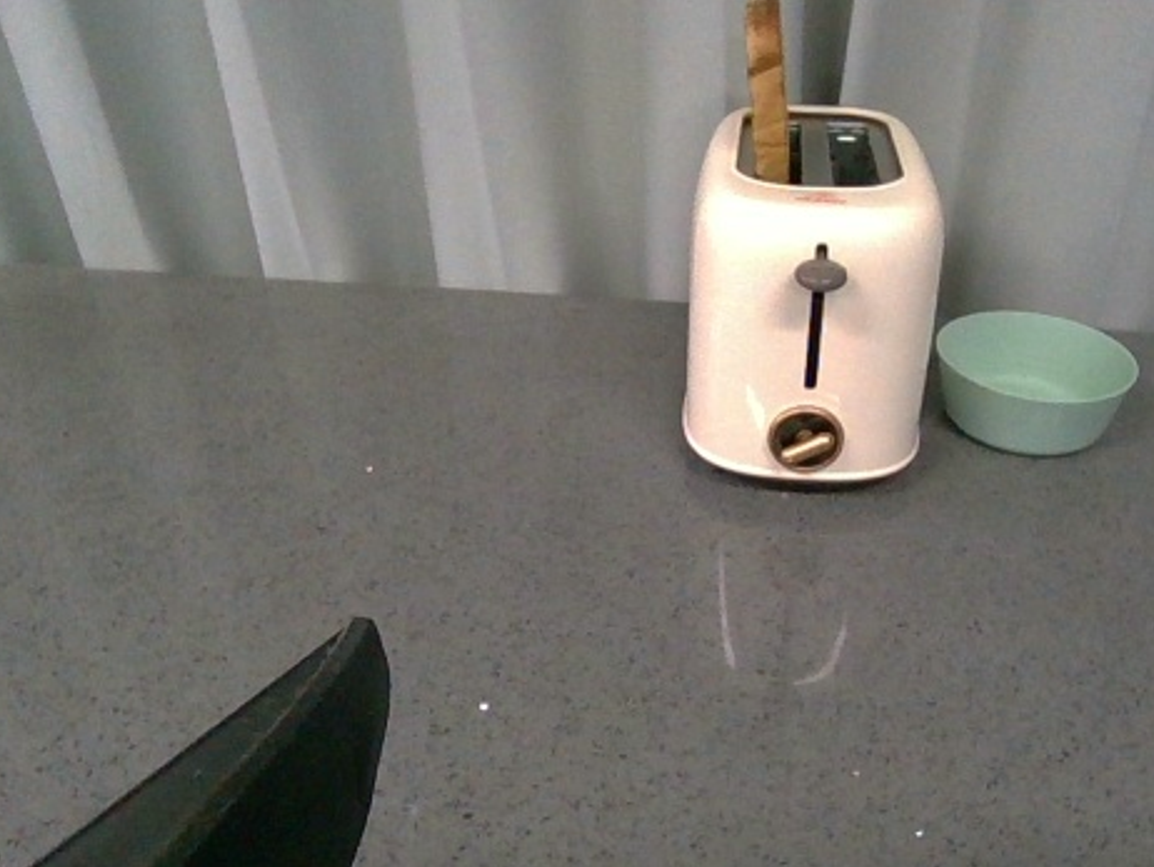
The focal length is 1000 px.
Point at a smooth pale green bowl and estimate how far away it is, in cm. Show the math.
Location: (1012, 401)
Opposite edges: (942, 383), (1132, 383)
Size in the image = 1132 - 942 = 190 px
Actual size: about 11.2 cm
Depth = focal length * actual size / size in the image = 1000 * 11.2 / 190 = 58.9 cm
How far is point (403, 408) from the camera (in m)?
0.64
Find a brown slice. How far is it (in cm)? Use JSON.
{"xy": [768, 63], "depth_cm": 52.0}
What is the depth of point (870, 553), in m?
0.52
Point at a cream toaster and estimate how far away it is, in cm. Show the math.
Location: (813, 298)
Opposite edges: (690, 287), (934, 301)
Size in the image = sqrt((934 - 690)^2 + (301 - 287)^2) = 244 px
Actual size: about 12.4 cm
Depth = focal length * actual size / size in the image = 1000 * 12.4 / 244 = 50.8 cm
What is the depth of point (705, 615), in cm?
47.4
